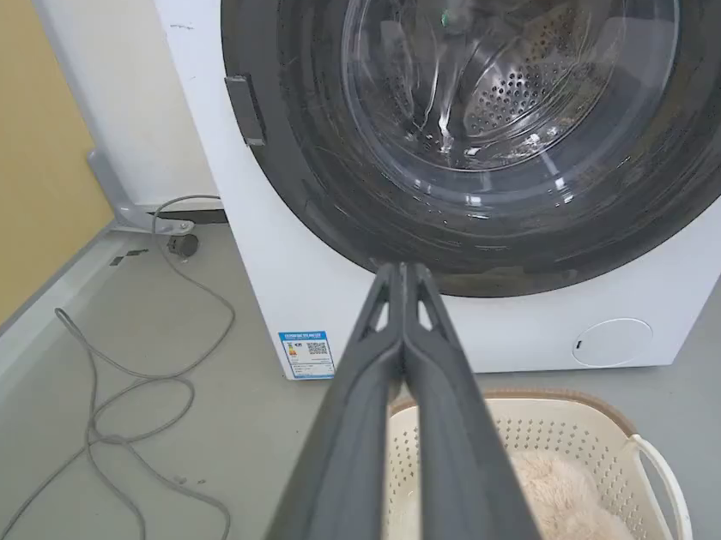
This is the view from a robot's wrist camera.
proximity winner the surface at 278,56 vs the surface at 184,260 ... The surface at 278,56.
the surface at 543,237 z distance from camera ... 43.8 cm.
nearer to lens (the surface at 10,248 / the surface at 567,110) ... The surface at 567,110.
